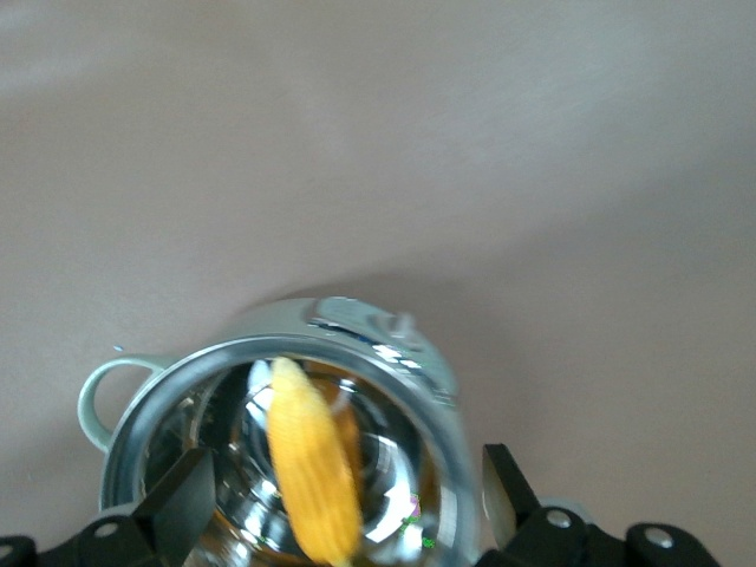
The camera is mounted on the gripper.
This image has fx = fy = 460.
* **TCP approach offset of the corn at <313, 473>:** 5.0 in
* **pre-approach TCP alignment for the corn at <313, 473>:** left by 1.3 in, down by 3.1 in
